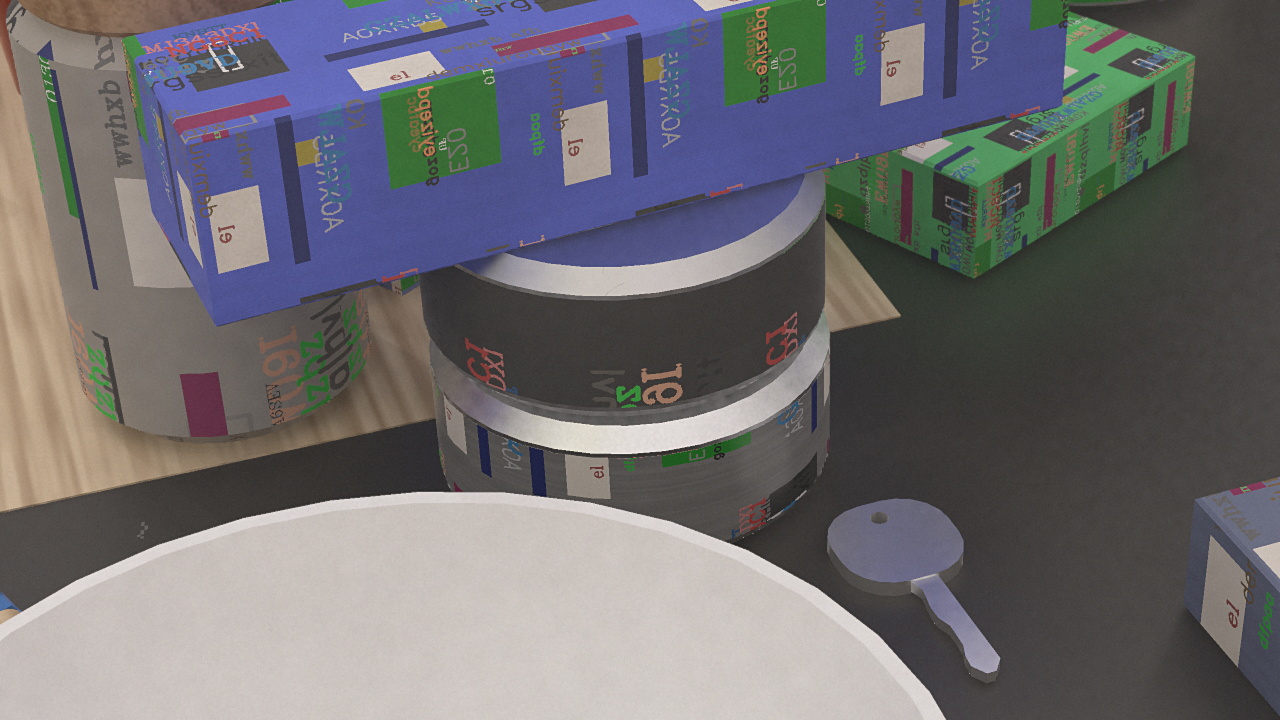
Query: How far away does the box near column 533, row 120 sit from the point where this was shot in cm? A rough figure will do. Reply in plain English.
Result: It's roughly 46 centimeters from the lens.
Query: How far away does the key near column 910, row 564 sit from the point where this was shot in cm? A rough figure will do. Reply in plain English.
Result: It's roughly 50 centimeters from the lens.
Query: How far away does the spot at column 714, row 397 sit from the point where this was shot in cm? A rough figure will do. Reply in plain English.
Result: It's roughly 49 centimeters from the lens.
Query: How far away does the spot at column 695, row 17 sit from the point where this was shot in cm? A rough figure will do. Reply in plain English.
Result: It's roughly 47 centimeters from the lens.
Query: How far away does the spot at column 124, row 355 sit from the point where this was shot in cm? A rough figure will do. Reply in plain English.
Result: It's roughly 53 centimeters from the lens.
Query: How far away does the spot at column 605, row 585 sit from the point where this was shot in cm? A rough figure will do. Reply in plain English.
Result: It's roughly 41 centimeters from the lens.
Query: Estimate depth: the spot at column 451, row 625. (Unit: cm) A rough figure will do. Reply in plain English.
Result: I'd estimate 42 centimeters.
